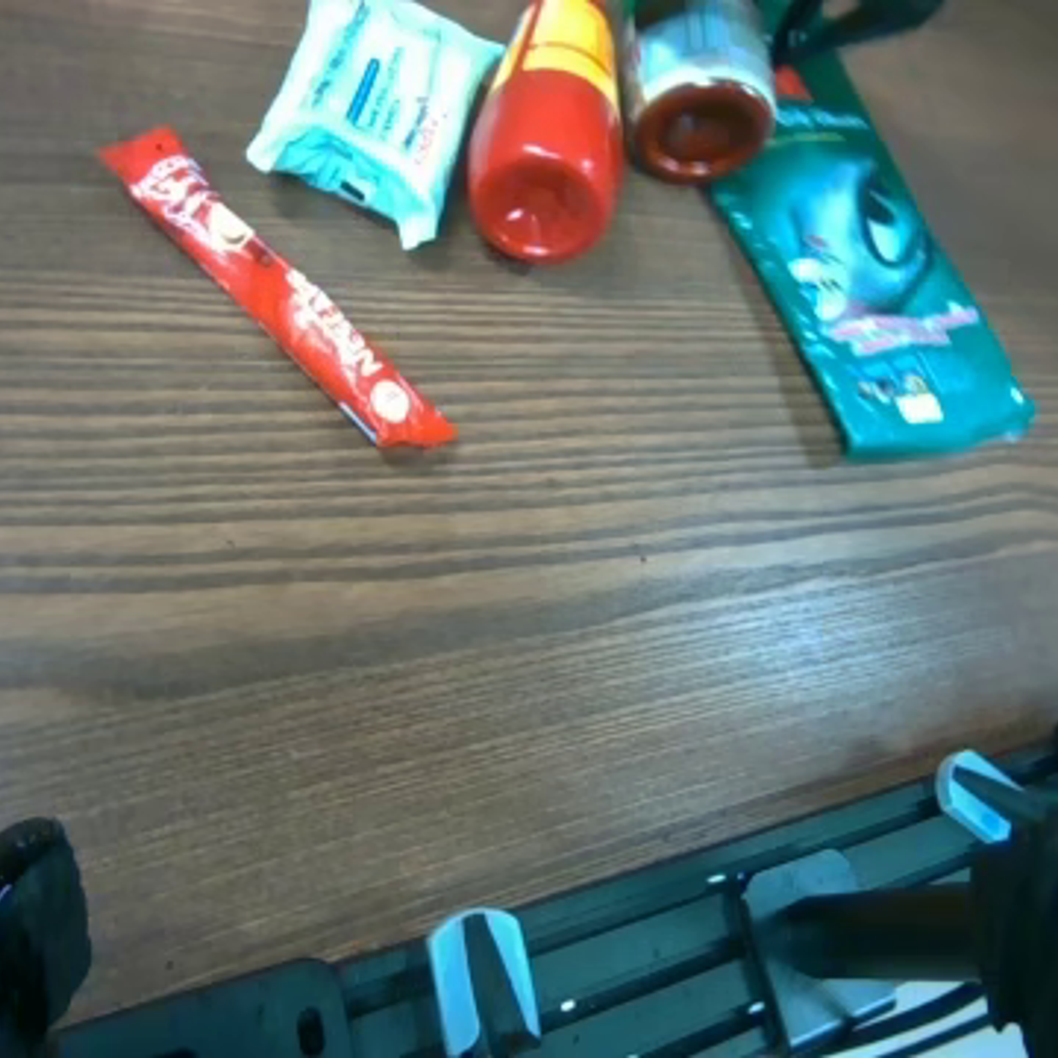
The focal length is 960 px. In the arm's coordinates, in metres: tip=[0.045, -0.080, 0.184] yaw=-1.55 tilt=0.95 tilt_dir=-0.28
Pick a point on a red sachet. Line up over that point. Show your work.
Red sachet: pixel (289, 307)
Spot straight below the gripper: (260, 934)
Error right in the picture ≈ -0.017 m (measured parallel to the ground, though from here the point appears right of the landing spot)
Error up in the picture ≈ 0.199 m
Picture right, in the arm's axes = (cos(yaw), sin(yaw)) = (cos(-1.55), sin(-1.55)) = (0.021, -1.000)
Picture up, in the arm's axes = (-sin(yaw), cos(yaw)) = (1.000, 0.021)
Move = error right · picture right + error up · picture up = -0.017 · (0.021, -1.000) + 0.199 · (1.000, 0.021) = (0.199, 0.021) m
Target = tip + move = (0.045, -0.080) + (0.199, 0.021) = (0.244, -0.059) m
Distance to move = √(0.199² + 0.021²) = 0.200 m
Lined up already (within 0.02 m)? 0.200 ≥ 0.02, so no
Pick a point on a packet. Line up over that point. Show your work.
Packet: pixel (368, 116)
Spot straight below the gripper: (260, 934)
Error right in the picture ≈ 0.000 m
Error up in the picture ≈ 0.279 m
Picture right, in the arm's axes = (cos(yaw), sin(yaw)) = (cos(-1.55), sin(-1.55)) = (0.021, -1.000)
Picture up, in the arm's axes = (-sin(yaw), cos(yaw)) = (1.000, 0.021)
Move = error right · picture right + error up · picture up = 0.000 · (0.021, -1.000) + 0.279 · (1.000, 0.021) = (0.279, 0.006) m
Target = tip + move = (0.045, -0.080) + (0.279, 0.006) = (0.324, -0.074) m
Distance to move = √(0.279² + 0.006²) = 0.279 m
Lined up already (within 0.02 m)? 0.279 ≥ 0.02, so no
